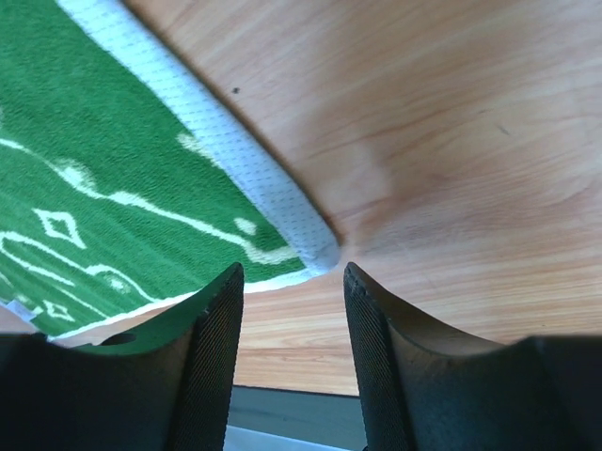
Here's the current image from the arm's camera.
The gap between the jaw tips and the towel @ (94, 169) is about 10.2 centimeters.
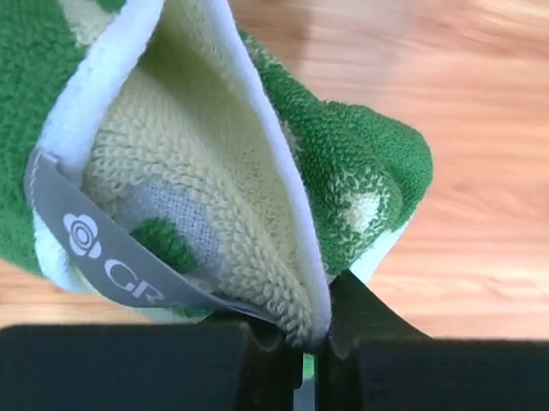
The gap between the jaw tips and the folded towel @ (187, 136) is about 6.9 centimeters.
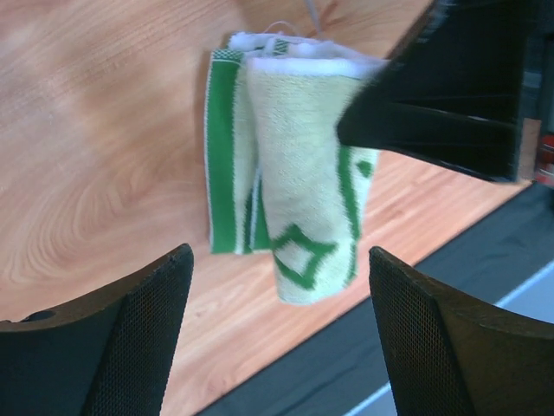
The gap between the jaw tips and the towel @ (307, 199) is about 3.0 centimeters.
